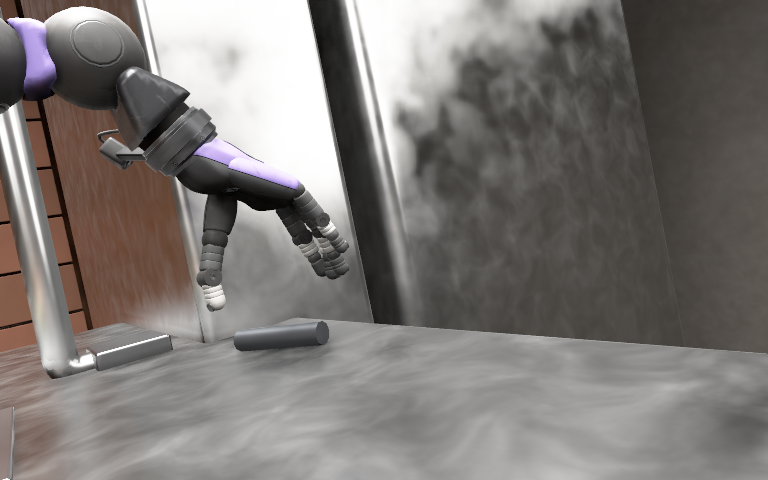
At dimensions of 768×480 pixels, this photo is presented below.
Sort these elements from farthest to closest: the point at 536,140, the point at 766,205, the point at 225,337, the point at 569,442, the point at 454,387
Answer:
1. the point at 766,205
2. the point at 536,140
3. the point at 225,337
4. the point at 454,387
5. the point at 569,442

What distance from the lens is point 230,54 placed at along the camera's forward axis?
65.6 centimetres

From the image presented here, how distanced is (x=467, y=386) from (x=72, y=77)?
349 millimetres

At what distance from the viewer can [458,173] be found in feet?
2.978

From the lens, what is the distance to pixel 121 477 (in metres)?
0.258

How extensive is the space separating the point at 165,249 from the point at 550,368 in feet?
1.807

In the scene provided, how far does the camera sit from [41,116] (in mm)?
2411

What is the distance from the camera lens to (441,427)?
240mm

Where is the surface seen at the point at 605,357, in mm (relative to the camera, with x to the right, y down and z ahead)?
(124, 66, 290)

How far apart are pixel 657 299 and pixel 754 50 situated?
2.936 feet

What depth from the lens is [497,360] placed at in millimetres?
324

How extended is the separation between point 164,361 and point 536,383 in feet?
1.385

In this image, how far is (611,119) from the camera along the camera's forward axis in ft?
3.953

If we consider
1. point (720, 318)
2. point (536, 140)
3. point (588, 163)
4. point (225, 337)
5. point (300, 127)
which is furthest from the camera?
point (720, 318)

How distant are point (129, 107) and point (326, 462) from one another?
12.04 inches

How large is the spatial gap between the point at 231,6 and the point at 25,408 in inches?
19.91

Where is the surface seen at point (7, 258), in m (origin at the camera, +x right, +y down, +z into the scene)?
(-1.543, 0.076, 2.128)

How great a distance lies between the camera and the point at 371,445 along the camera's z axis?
0.236 metres

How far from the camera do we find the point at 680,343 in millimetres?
1295

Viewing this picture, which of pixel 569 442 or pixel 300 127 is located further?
pixel 300 127

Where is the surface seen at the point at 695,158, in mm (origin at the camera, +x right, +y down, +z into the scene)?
(1043, -273, 1739)

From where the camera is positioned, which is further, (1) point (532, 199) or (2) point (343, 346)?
(1) point (532, 199)

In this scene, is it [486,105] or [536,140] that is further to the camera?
[536,140]
